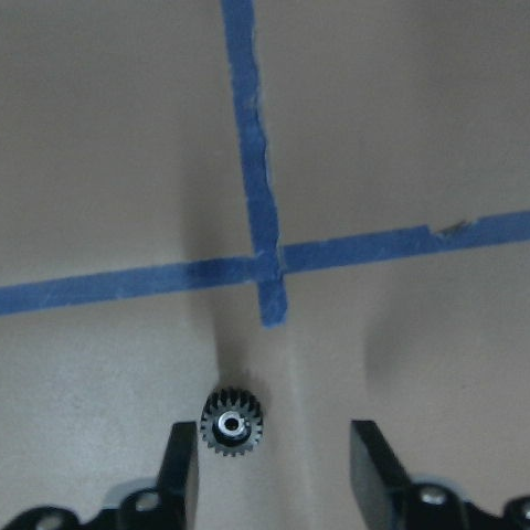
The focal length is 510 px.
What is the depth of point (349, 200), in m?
0.172
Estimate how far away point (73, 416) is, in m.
0.188
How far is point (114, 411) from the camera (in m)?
0.187
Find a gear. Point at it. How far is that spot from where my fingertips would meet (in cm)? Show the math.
Where the fingertips would meet: pixel (273, 449), depth ~ 16.0 cm
Gear: pixel (231, 416), depth ~ 18.0 cm
Ahead = object depth - fingertip depth = 18.0 - 16.0 = 2.0 cm
Right of the fingertips ~ -1.3 cm
Down from the fingertips ~ -0.4 cm
Total distance = sqrt(ahead**2 + right**2 + down**2) = sqrt(2.0**2 + (-1.3)**2 + (-0.4)**2) = 2.4 cm
